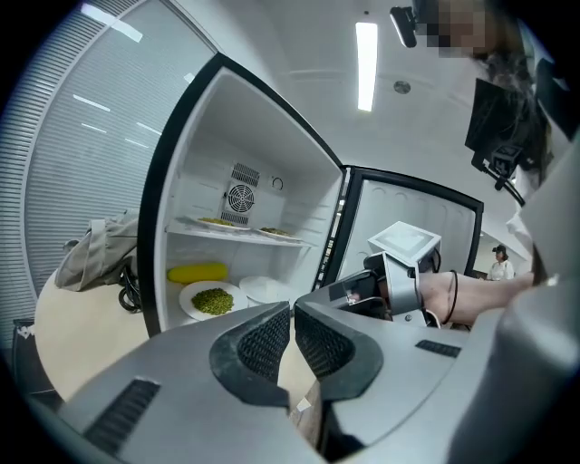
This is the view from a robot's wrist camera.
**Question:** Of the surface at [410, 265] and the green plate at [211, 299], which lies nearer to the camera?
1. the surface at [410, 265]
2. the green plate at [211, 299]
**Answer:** 1.

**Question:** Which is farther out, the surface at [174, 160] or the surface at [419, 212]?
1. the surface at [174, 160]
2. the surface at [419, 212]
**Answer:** 2.

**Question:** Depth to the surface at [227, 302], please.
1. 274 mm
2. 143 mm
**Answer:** 1.

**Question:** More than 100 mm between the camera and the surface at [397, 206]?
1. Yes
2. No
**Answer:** 1.

